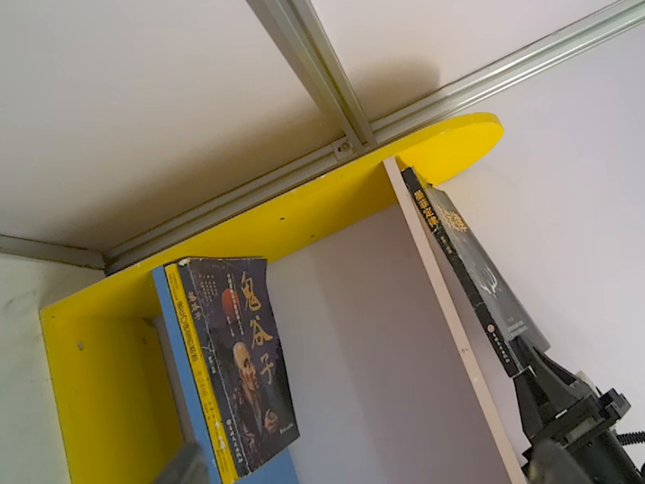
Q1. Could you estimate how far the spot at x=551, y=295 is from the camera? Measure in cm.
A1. 68 cm.

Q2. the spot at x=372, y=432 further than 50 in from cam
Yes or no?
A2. No.

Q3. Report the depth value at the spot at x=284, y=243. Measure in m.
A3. 0.71 m.

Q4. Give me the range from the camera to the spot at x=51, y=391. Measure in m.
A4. 0.61 m.

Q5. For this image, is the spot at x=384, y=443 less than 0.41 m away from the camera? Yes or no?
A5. No.

